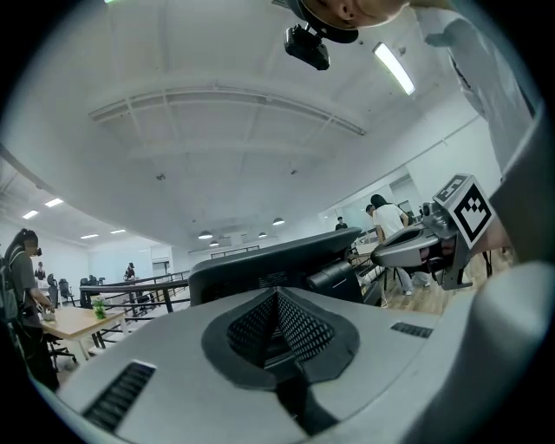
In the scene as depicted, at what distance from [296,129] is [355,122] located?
1.408 metres

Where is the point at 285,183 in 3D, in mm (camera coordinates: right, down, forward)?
(260, -1330, 4440)

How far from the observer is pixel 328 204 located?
4.210 meters

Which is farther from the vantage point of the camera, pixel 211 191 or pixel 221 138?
pixel 211 191

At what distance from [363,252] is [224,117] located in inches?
127.91

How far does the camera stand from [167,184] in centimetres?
271.4

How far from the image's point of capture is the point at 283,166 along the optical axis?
365.9 cm

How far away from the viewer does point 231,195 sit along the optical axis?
417.0cm

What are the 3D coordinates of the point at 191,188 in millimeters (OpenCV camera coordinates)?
(-2433, -924, 3216)

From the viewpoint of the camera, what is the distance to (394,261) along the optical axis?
0.149 m

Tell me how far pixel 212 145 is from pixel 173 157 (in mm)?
891

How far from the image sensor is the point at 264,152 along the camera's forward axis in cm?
296.2

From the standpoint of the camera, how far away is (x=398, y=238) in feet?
0.601

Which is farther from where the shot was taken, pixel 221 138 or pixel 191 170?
pixel 191 170

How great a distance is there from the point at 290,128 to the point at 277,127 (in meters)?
0.319

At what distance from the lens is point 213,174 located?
10.151 feet

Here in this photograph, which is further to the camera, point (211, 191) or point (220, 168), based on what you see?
point (211, 191)
